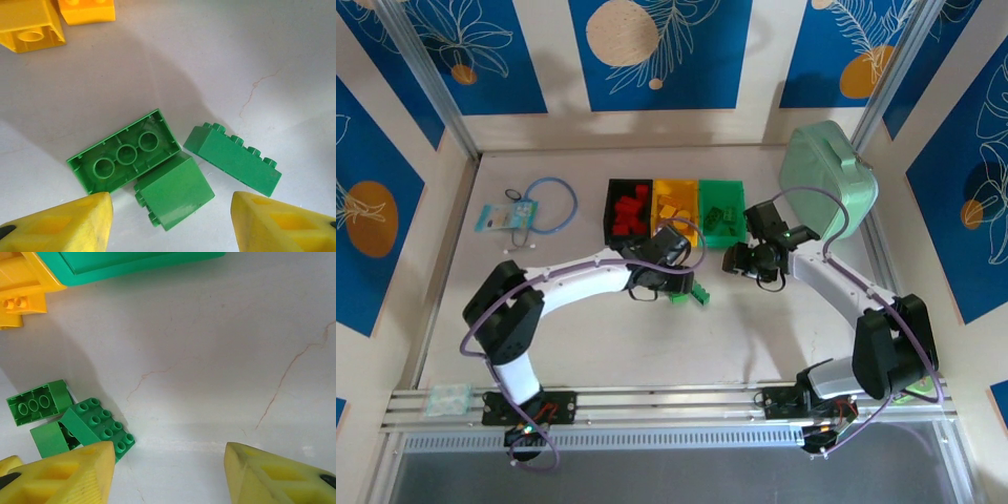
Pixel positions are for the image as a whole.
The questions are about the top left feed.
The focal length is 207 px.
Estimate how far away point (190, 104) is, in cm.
15.9
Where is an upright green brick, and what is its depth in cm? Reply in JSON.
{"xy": [233, 163], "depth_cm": 13.4}
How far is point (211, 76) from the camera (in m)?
0.161
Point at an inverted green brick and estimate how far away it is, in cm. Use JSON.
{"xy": [123, 157], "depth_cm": 13.1}
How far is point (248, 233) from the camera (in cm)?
7.5
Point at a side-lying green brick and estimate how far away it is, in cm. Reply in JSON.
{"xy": [176, 197], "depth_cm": 12.6}
